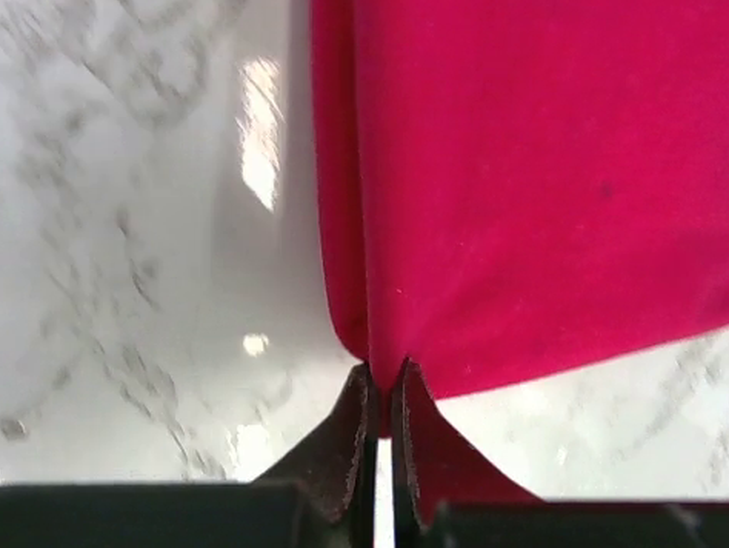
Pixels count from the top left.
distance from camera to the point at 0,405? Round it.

~13 centimeters

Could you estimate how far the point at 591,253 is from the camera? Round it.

~18 centimeters

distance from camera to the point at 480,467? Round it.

~8 centimeters

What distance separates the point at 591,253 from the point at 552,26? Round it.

~7 centimeters

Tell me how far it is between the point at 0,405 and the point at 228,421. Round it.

~5 centimeters

